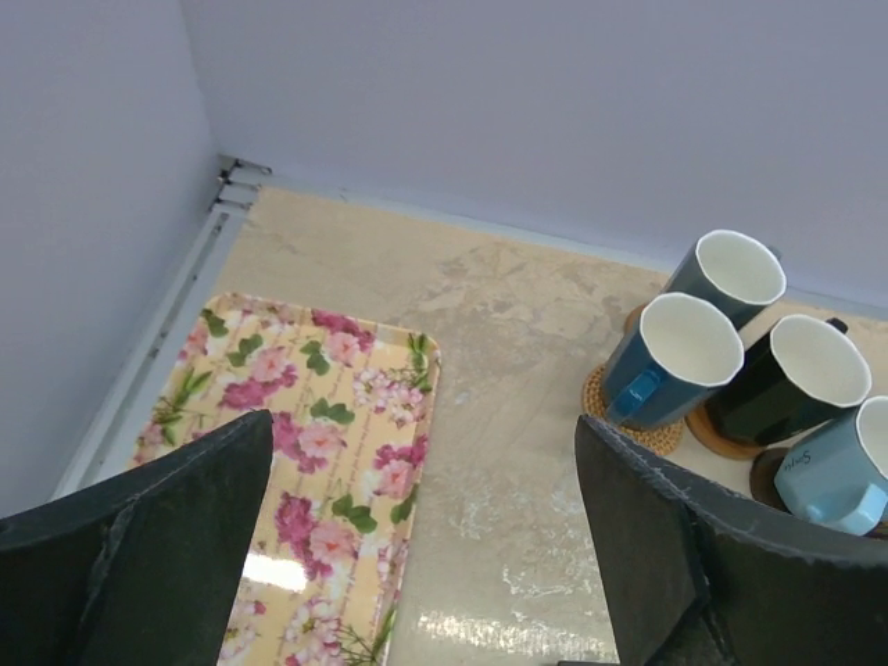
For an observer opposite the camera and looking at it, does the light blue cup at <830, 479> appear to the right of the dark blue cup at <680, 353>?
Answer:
no
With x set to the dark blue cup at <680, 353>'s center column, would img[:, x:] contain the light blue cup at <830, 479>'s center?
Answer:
yes
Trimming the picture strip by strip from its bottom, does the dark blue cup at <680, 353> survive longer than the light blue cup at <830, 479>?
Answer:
yes
